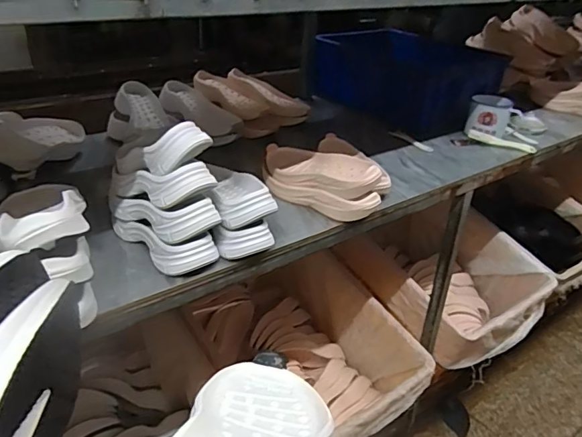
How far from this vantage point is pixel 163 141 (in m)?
0.639

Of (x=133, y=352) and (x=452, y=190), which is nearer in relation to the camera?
(x=452, y=190)

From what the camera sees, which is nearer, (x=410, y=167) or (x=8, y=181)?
(x=8, y=181)

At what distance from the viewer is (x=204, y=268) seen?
0.694m

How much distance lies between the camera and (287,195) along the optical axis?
2.935 feet

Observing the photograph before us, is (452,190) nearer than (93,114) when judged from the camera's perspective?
Yes

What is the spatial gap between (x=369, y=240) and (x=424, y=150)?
0.801 m

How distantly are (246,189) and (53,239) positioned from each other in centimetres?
30.7

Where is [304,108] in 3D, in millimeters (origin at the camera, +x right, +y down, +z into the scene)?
(34, -286, 1236)

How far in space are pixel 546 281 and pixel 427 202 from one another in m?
0.793

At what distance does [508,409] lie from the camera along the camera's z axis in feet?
5.452

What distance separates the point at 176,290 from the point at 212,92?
27.59 inches

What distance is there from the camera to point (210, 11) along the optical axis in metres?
0.531

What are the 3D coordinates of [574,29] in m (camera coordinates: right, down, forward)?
(1.387, -0.925, 2.332)

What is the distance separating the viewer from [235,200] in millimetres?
709

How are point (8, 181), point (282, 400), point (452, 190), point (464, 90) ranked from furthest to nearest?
point (464, 90) > point (452, 190) > point (8, 181) > point (282, 400)

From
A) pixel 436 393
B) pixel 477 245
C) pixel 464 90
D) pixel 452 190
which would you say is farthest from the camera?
pixel 477 245

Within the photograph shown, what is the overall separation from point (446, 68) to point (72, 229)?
1066 millimetres

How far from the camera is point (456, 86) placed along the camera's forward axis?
47.74 inches

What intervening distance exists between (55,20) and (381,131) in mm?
910

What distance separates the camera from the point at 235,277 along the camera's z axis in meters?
0.740

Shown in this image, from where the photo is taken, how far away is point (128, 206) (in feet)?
2.428

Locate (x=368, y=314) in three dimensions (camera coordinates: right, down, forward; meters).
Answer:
(0.210, 0.261, 1.297)
